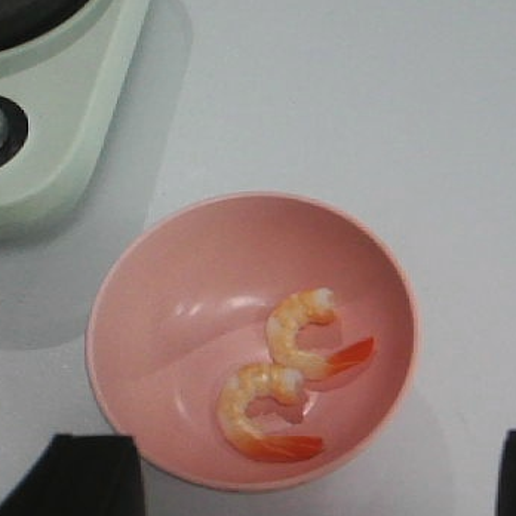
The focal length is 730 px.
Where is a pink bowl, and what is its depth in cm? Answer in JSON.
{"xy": [183, 304], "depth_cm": 34.0}
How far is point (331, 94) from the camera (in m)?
0.441
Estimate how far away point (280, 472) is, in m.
0.301
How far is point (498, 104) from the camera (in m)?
0.436
